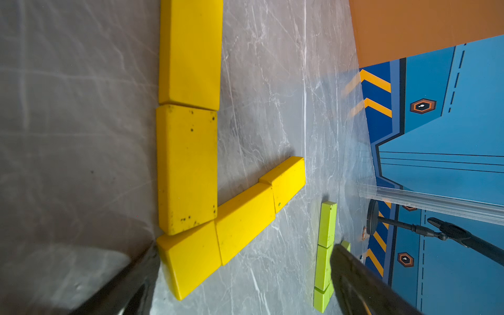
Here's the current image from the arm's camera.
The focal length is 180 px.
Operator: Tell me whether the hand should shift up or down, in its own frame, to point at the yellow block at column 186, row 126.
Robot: Up
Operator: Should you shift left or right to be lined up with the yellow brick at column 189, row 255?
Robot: Left
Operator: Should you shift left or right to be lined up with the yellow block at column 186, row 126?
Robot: Left
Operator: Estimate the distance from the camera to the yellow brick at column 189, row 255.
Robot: About 9.5 centimetres
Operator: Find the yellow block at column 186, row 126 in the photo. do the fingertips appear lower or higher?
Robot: Lower
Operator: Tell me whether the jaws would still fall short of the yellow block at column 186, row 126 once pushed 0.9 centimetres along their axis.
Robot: Yes
